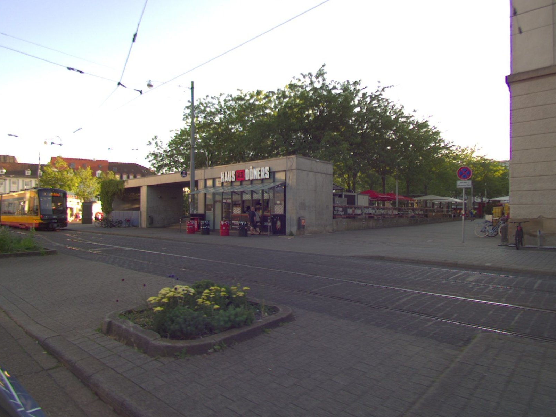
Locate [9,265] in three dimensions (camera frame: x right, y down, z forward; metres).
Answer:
(-7.29, 1.51, 9.47)

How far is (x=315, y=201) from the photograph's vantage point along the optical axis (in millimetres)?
22006

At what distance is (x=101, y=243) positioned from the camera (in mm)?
16717

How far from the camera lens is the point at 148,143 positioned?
40.4 meters

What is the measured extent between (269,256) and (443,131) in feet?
152

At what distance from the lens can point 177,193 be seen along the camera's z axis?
35297 millimetres

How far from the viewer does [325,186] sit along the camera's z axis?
22.8 metres

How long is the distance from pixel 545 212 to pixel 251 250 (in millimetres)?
11570

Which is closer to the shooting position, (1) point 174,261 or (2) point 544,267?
(2) point 544,267

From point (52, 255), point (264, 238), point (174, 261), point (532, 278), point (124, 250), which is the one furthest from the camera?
point (264, 238)

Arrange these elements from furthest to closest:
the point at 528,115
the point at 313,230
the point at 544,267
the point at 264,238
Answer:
1. the point at 313,230
2. the point at 264,238
3. the point at 528,115
4. the point at 544,267

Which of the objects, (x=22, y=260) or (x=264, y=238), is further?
(x=264, y=238)

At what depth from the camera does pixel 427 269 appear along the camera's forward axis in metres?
8.66

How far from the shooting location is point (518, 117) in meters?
14.1

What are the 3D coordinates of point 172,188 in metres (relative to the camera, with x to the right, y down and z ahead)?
(-10.61, -1.94, 34.90)

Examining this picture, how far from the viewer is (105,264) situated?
932 centimetres

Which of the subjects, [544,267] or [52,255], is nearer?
[544,267]

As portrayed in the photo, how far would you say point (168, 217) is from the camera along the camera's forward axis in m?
34.6

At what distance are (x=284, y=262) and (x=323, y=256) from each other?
2.05 m

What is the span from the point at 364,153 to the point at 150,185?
21.2 metres

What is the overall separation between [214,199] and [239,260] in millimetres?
16214

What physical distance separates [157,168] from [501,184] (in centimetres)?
7161

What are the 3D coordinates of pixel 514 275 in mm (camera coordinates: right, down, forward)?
(5325, 1468, 7758)
